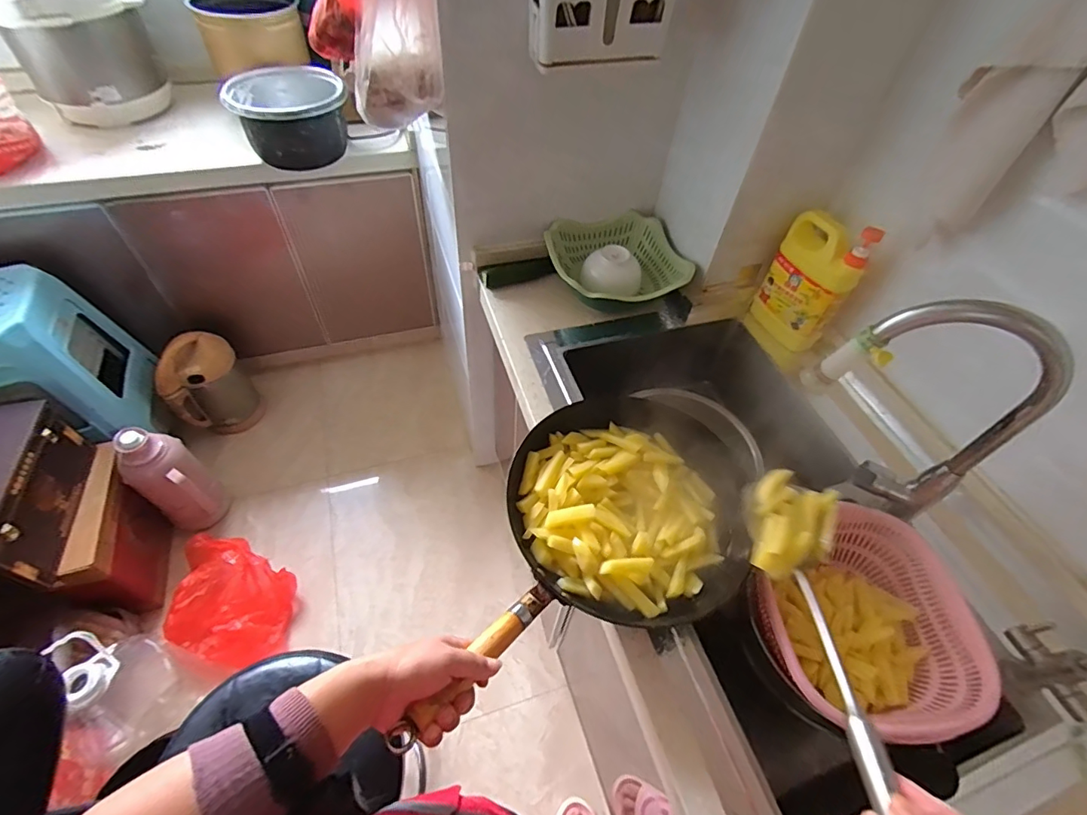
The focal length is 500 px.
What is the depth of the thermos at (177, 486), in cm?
134.0
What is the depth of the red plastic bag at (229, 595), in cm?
127.3
